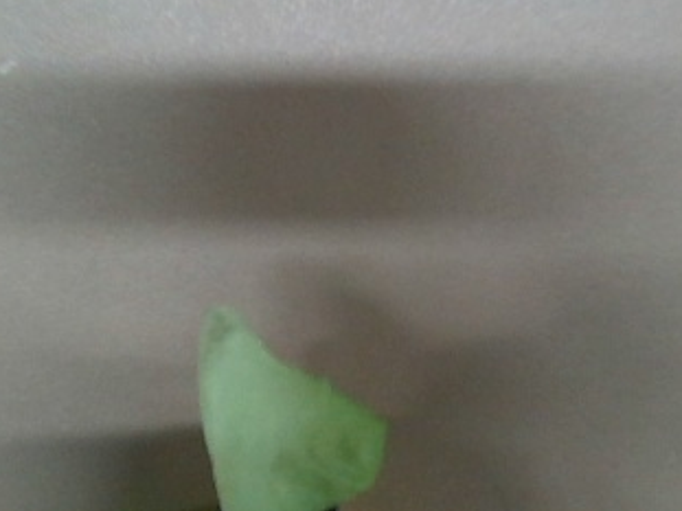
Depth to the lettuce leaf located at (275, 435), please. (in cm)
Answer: I'd say 14.9 cm.
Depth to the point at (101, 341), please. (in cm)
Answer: I'd say 17.4 cm.
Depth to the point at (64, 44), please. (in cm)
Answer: I'd say 16.0 cm.
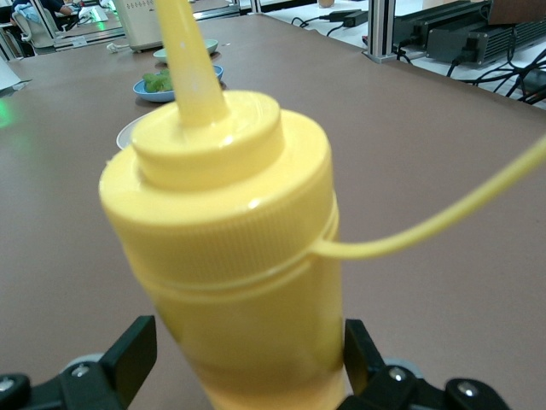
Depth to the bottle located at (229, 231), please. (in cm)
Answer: I'd say 6.5 cm.
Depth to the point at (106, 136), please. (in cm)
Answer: I'd say 57.1 cm.
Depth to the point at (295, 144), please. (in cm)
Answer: I'd say 8.0 cm.
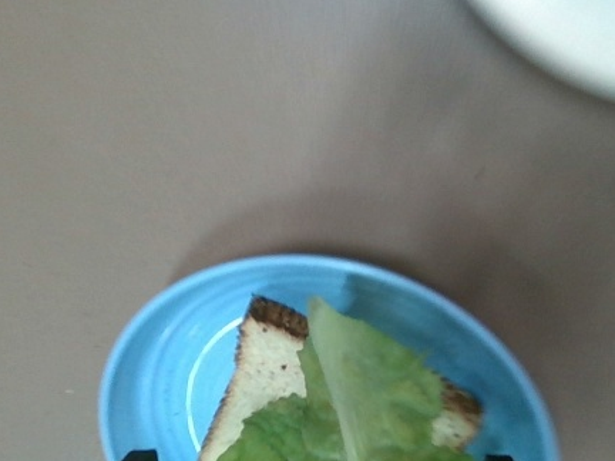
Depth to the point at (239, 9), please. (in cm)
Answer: I'd say 20.7 cm.
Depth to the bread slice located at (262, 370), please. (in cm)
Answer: I'd say 23.3 cm.
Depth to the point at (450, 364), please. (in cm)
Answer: I'd say 21.4 cm.
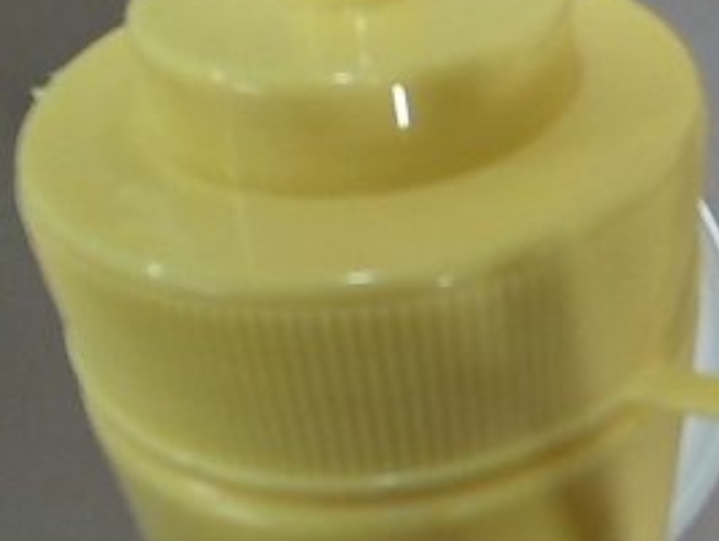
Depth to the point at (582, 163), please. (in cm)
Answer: I'd say 7.6 cm.
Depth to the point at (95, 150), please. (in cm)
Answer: I'd say 8.5 cm.
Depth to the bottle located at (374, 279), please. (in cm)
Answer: I'd say 7.0 cm.
